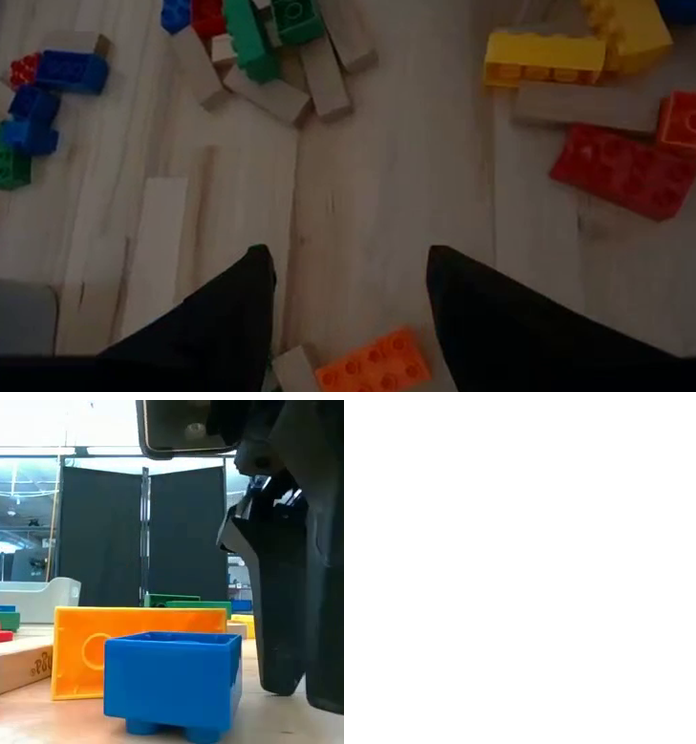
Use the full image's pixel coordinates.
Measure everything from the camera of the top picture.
* **lateral correction for the studded orange brick at (374, 373):** Right: 2.5 centimeters
* **axial distance tip to the studded orange brick at (374, 373):** 11.4 centimeters
